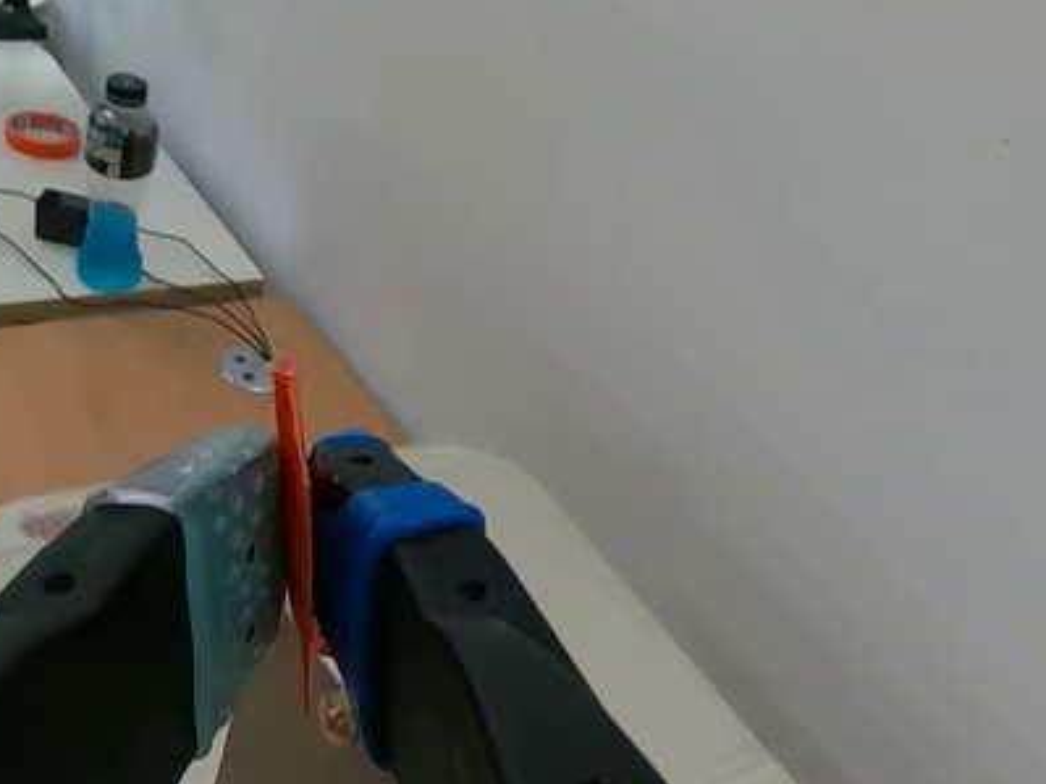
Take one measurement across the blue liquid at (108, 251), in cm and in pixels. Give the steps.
Physical span ≈ 9.0 cm
Opposite edges: (108, 203), (108, 289)
Span in the image = 289 - 203 = 86 px
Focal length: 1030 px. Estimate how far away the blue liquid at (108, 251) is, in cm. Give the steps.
Depth = focal length · physical span / span in the image = 1030 · 9.0 / 86 = 107.8 cm
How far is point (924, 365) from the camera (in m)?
0.594
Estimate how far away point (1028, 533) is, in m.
0.564
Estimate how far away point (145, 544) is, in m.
0.097
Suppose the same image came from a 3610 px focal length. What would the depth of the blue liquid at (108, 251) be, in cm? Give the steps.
Depth = focal length · physical span / span in the image = 3610 · 9.0 / 86 = 377.8 cm
